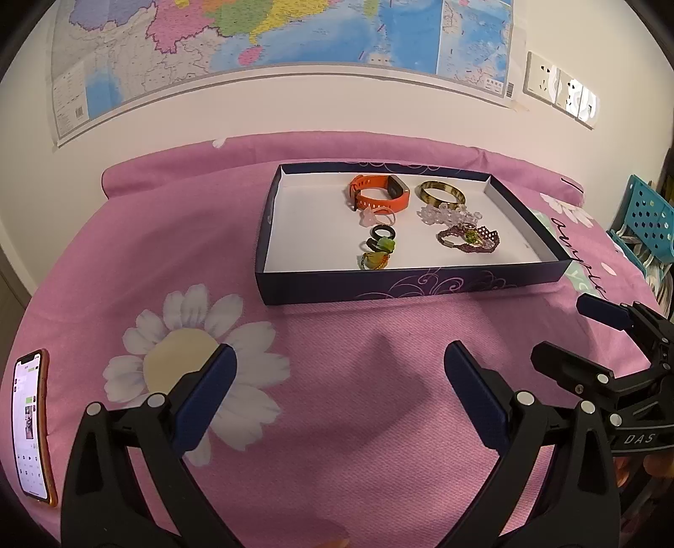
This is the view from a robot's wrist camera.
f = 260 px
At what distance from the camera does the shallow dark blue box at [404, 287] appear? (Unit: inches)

7.0

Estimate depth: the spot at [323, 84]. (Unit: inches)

12.0

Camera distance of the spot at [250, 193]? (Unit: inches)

11.1

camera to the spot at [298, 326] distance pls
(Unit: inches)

6.6

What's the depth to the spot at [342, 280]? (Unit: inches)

6.6

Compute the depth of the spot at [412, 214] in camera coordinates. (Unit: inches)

10.5

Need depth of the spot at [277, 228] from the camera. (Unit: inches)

9.4

